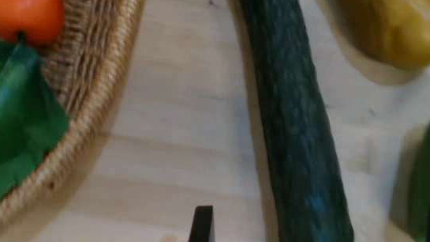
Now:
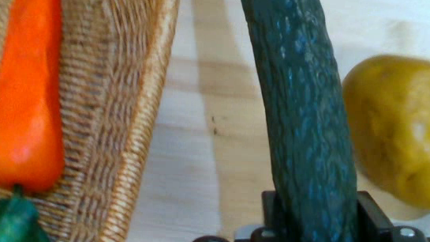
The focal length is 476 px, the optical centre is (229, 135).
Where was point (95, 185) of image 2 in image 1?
[95, 44]
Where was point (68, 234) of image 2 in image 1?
[69, 89]
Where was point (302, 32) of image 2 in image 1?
out of view
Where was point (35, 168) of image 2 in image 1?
[37, 16]
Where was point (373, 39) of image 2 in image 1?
out of view
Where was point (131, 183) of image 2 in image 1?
[130, 14]
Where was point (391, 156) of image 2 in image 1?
[378, 13]
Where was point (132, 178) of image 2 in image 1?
[132, 9]
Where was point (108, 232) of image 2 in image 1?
[109, 55]
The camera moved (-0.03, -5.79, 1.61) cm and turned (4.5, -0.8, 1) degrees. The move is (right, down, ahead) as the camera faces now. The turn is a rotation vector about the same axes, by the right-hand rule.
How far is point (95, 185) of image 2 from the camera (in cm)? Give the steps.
In image 1: (95, 44)
Lens distortion: small
With the camera's turn undone = (95, 44) rotated by (-4.5, 0.8, -1) degrees = (102, 85)
Shift in y = 85 - 185 = -100 px
Pixels from centre = 85 - 135 = -50 px
Depth = (focal length × move down - pixels from centre × move ahead) / shift = (476 × (-5.79) - (-50) × 1.61) / (-100) = (-2756.04 - (-80.5)) / (-100) = -2675.54 / (-100) = 26.8 cm
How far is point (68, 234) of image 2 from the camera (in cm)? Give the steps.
In image 1: (69, 89)
Lens distortion: small
With the camera's turn undone = (69, 89) rotated by (-4.5, 0.8, -1) degrees = (77, 129)
Shift in y = 129 - 234 = -105 px
Pixels from centre = 129 - 135 = -6 px
Depth = (focal length × move down - pixels from centre × move ahead) / shift = (476 × (-5.79) - (-6) × 1.61) / (-105) = (-2756.04 - (-9.66)) / (-105) = -2746.38 / (-105) = 26.2 cm
